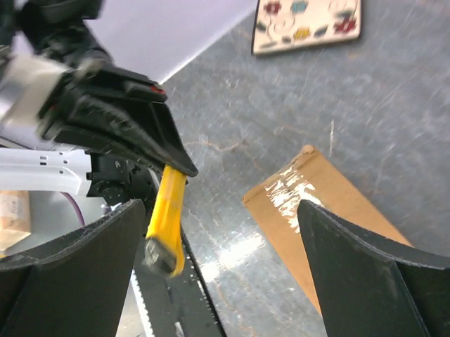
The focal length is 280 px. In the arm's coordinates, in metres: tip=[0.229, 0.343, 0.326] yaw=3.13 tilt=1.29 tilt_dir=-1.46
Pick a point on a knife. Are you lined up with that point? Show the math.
Knife: pixel (165, 215)
Where the gripper would land if lowered straight down: (286, 246)
Gap right in the picture ≈ -0.061 m
Gap up in the picture ≈ 0.010 m
Picture right, in the arm's axes = (cos(yaw), sin(yaw)) = (cos(3.13), sin(3.13)) = (-1.000, 0.012)
Picture up, in the arm's axes = (-sin(yaw), cos(yaw)) = (-0.012, -1.000)
Move = gap right × picture right + gap up × picture up = -0.061 × (-1.000, 0.012) + 0.010 × (-0.012, -1.000) = (0.061, -0.011) m
Target = tip + move = (0.229, 0.343) + (0.061, -0.011) = (0.290, 0.332) m
Length of the move = √(0.061² + (-0.011)²) = 0.062 m
Lined up (within 0.02 m)? 0.062 ≥ 0.02, so no
